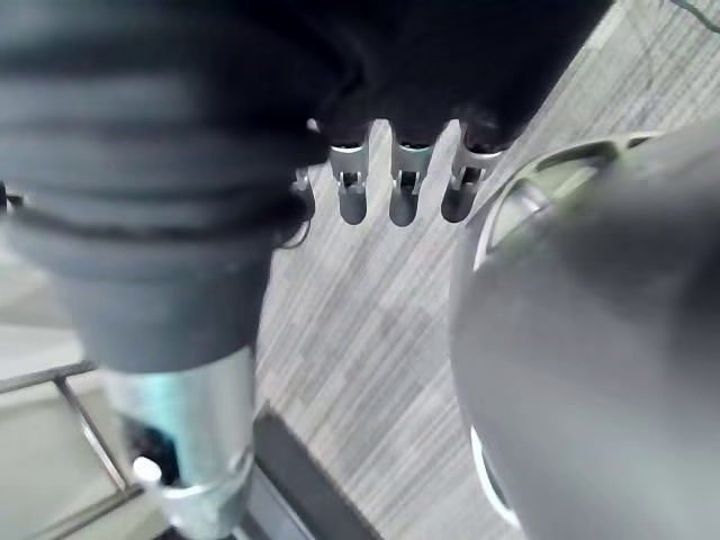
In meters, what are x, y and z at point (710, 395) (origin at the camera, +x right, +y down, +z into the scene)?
(0.077, 0.024, 0.071)

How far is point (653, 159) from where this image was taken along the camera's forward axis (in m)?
0.12

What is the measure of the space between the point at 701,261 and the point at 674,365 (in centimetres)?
2.8

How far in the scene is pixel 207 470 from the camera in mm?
66

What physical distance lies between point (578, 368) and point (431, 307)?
536mm

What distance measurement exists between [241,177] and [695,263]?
0.353 ft

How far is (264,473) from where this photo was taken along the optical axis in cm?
66.1

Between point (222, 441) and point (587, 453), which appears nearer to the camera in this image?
point (222, 441)

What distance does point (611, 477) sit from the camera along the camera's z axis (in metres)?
0.08

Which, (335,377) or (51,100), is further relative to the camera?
(335,377)

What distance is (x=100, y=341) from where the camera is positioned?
0.06 metres

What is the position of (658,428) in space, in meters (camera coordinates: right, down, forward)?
(0.071, 0.033, 0.077)

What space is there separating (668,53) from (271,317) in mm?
798

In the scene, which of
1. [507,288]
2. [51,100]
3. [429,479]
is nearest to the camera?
[51,100]

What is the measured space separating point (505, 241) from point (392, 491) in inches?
27.13

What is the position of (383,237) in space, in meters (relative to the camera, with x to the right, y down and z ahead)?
(0.062, -0.087, 0.651)

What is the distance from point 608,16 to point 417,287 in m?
0.48

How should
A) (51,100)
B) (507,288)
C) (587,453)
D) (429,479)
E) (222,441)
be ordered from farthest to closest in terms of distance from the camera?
(429,479), (507,288), (587,453), (222,441), (51,100)

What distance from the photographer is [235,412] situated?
68 mm

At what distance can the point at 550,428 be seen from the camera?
0.10 m

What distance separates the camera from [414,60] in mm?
59

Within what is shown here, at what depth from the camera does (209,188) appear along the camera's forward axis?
47 millimetres

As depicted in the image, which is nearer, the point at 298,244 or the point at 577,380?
the point at 577,380
